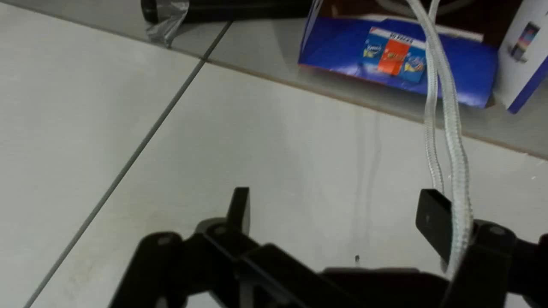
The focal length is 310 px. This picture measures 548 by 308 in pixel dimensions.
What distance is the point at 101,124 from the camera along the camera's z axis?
36.6 centimetres

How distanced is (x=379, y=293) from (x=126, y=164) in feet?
1.035

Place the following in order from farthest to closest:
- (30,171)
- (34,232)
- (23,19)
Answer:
(23,19)
(30,171)
(34,232)

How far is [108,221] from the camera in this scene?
299 millimetres

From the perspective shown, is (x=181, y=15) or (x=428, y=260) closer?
(x=428, y=260)

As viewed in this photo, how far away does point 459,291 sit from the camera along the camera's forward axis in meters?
0.076

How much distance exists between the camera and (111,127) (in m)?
0.365

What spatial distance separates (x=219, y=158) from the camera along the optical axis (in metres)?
0.356

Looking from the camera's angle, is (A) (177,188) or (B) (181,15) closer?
(A) (177,188)

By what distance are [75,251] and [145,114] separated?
0.562ft

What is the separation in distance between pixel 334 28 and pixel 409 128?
0.168m

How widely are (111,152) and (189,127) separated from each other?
89mm

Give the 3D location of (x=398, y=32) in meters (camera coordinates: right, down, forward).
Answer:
(0.160, -0.160, 0.407)

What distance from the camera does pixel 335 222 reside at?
1.058 ft

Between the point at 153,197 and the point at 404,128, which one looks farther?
the point at 404,128

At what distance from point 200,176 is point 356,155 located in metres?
0.185

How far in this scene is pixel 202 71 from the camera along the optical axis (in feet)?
1.444

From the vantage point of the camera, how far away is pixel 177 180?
33.3 cm

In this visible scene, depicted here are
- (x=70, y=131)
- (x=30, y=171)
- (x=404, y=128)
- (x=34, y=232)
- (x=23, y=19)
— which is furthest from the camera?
(x=23, y=19)

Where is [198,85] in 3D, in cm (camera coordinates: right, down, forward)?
(-10.2, -9.5, 42.3)

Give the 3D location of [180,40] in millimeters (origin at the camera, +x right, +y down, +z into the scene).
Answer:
(-143, -175, 475)

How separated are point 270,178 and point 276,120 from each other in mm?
87

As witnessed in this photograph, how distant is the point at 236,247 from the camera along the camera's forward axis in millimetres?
104
